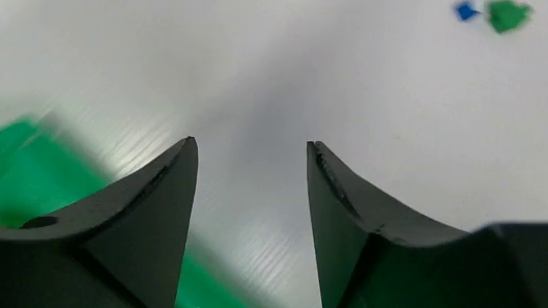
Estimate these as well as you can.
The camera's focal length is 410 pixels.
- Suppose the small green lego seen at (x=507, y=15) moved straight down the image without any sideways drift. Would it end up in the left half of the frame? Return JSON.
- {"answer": "no"}
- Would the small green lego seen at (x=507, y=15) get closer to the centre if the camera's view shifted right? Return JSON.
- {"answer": "yes"}
